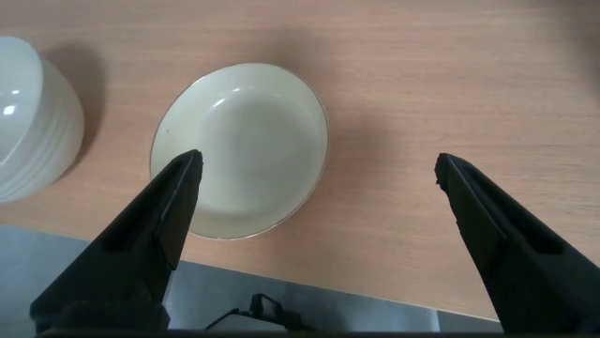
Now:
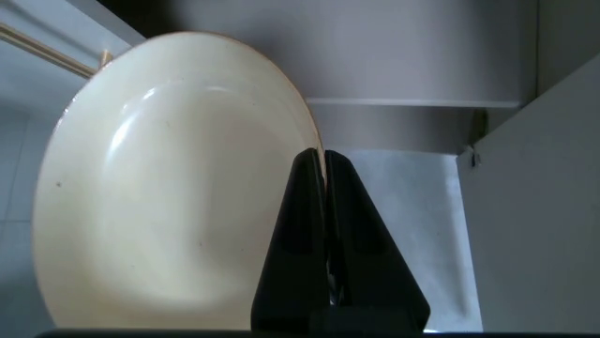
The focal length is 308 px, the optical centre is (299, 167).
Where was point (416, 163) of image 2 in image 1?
hidden
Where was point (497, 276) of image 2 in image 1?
out of view
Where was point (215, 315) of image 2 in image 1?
out of view
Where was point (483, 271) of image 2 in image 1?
out of view
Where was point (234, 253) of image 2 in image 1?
out of view
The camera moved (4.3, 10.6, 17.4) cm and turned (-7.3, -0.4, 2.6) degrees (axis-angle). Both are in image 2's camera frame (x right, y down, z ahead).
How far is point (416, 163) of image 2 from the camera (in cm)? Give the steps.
Match in image 1: hidden, so can't triangulate
Depth ~ 75.5 cm
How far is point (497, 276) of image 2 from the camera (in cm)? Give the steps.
Match in image 1: out of view, so can't triangulate
Depth ~ 47.9 cm
